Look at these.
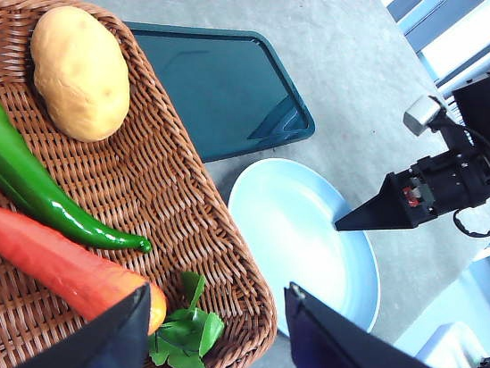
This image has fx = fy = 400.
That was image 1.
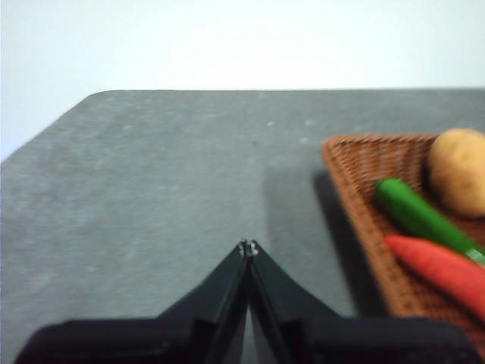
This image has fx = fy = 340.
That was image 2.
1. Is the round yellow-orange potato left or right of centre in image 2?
right
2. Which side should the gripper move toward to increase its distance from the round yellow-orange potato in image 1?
right
